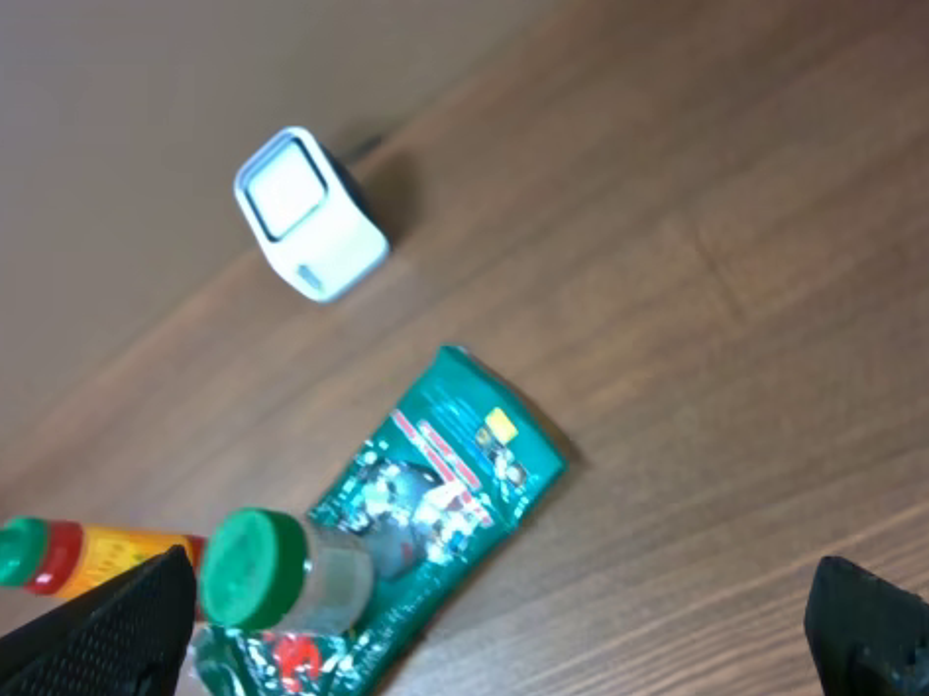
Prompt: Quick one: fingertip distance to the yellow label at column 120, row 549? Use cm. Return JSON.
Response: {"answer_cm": 41.0}

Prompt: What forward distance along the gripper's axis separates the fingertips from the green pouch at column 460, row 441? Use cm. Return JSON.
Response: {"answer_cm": 27.1}

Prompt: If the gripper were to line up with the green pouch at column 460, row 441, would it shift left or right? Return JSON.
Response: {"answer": "left"}

